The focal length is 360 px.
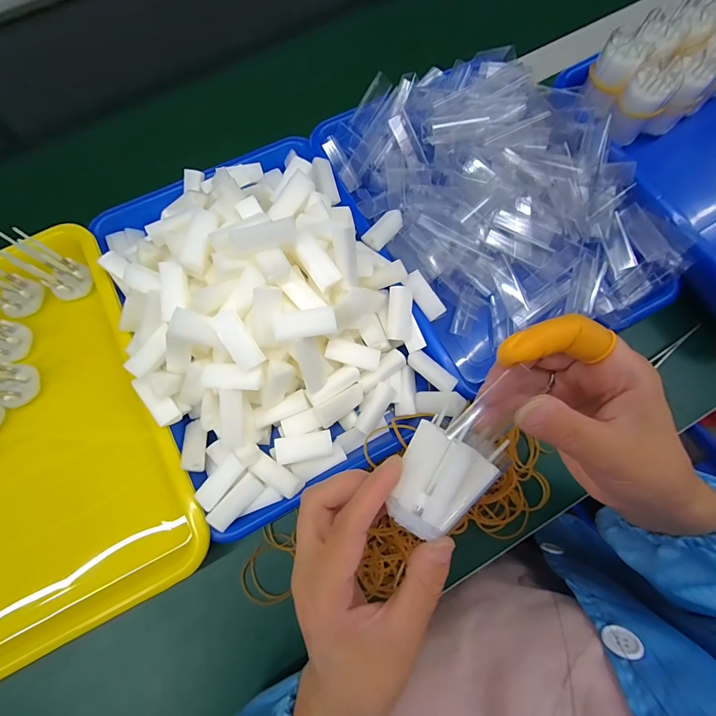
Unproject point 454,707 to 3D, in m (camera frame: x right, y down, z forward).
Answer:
(0.055, 0.199, 0.203)

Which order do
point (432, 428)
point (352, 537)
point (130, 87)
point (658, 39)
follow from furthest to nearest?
point (130, 87) → point (658, 39) → point (432, 428) → point (352, 537)

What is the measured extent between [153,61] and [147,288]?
1672 mm

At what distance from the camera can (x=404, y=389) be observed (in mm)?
323

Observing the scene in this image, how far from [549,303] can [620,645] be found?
25.5 cm

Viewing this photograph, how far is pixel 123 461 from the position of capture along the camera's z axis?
471 mm

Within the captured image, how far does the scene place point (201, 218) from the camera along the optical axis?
0.906ft

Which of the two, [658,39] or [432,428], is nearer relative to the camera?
[432,428]

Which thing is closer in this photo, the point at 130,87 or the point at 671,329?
the point at 671,329

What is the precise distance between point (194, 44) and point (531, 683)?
2.026m

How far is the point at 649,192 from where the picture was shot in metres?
0.337

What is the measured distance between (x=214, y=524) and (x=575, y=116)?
485 mm

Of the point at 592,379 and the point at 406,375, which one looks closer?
the point at 592,379

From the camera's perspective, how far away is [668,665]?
0.654 feet

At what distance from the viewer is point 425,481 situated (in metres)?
0.192

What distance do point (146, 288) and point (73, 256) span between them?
12.1cm

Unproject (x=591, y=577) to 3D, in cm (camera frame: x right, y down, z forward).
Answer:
(19.2, 18.1, 29.4)

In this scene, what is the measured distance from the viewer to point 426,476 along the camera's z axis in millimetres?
193

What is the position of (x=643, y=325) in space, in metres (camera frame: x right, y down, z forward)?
(0.307, -0.035, 0.385)

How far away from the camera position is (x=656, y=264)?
1.120 ft

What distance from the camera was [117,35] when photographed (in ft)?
4.074

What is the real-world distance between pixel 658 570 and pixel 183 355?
0.360 metres

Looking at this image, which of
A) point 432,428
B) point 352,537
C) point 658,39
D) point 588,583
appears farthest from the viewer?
point 658,39
